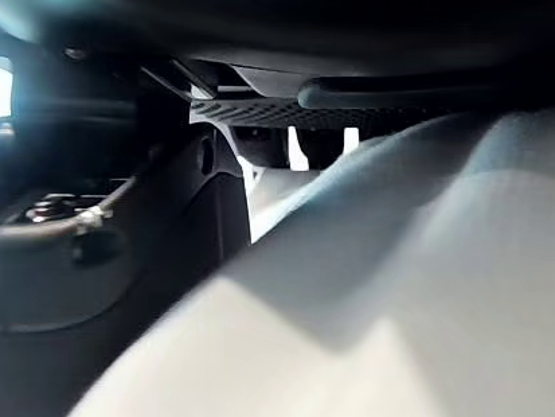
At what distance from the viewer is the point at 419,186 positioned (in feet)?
0.209

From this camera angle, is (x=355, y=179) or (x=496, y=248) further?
(x=355, y=179)

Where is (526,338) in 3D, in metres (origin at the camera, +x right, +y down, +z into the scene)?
(0.027, 0.014, 0.043)

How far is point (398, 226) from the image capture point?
0.195ft

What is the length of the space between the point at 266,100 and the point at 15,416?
0.200 ft

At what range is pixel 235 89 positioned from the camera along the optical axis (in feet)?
0.247

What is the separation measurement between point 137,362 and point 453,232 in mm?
44

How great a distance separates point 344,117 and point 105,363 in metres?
0.065

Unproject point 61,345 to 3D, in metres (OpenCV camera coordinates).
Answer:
(-0.025, 0.016, 0.052)

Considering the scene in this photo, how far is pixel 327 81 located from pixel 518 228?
36 millimetres

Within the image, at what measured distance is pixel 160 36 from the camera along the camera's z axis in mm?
51

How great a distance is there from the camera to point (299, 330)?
0.169 ft

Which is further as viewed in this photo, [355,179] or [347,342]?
[355,179]

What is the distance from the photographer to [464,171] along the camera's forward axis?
0.061 m

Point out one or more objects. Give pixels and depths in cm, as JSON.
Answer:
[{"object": "quilt", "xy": [495, 320], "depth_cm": 4.5}]

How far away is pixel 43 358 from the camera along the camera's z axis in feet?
0.175

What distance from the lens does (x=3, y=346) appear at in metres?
0.053
